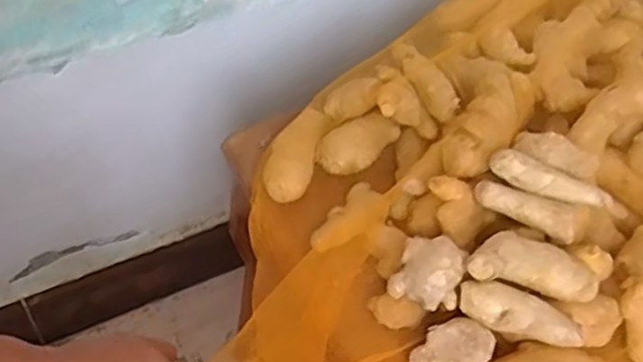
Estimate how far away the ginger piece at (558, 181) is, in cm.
45.3
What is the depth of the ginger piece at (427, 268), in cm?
44.6
